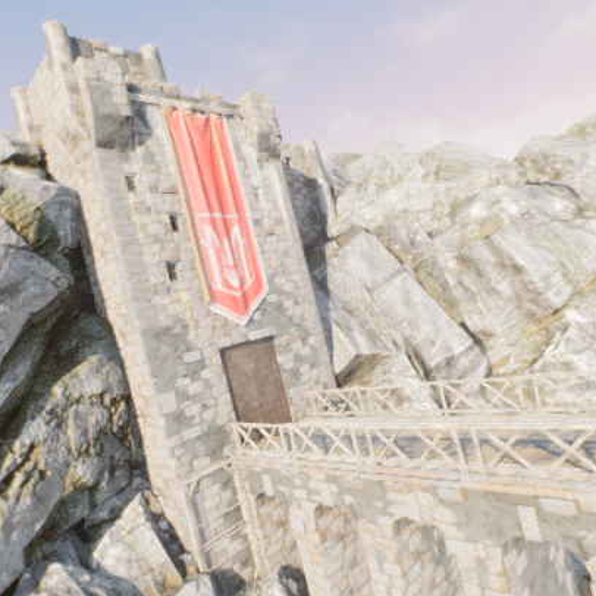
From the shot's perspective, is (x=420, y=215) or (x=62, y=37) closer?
(x=62, y=37)

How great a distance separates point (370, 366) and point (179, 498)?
38.2ft

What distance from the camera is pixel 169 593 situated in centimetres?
1437

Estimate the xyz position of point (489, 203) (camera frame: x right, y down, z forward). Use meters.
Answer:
(10.98, -5.41, 27.84)

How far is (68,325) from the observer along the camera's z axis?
1650 centimetres

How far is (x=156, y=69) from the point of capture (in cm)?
2446

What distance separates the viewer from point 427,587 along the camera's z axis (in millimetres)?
13642

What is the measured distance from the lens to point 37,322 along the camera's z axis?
49.0 ft

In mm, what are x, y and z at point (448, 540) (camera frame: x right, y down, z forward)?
(3734, 6089, 11654)

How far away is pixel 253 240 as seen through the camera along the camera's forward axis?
20278 millimetres

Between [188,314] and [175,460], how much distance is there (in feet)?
17.0

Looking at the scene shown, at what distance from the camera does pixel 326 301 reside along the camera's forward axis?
24.9 m

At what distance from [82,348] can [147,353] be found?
249cm

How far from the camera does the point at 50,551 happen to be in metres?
13.2

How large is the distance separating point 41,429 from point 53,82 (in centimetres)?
1175

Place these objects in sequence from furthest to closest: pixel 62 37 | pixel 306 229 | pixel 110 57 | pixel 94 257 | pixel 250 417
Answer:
pixel 306 229, pixel 110 57, pixel 62 37, pixel 250 417, pixel 94 257

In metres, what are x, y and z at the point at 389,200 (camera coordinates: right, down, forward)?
(5.53, -5.92, 29.25)

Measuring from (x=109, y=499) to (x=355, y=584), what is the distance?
8992 millimetres

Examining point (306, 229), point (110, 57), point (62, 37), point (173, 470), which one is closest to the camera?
point (173, 470)

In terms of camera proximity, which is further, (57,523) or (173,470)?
(173,470)

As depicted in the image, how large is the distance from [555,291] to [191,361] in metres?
18.8

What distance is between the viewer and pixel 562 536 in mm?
9846
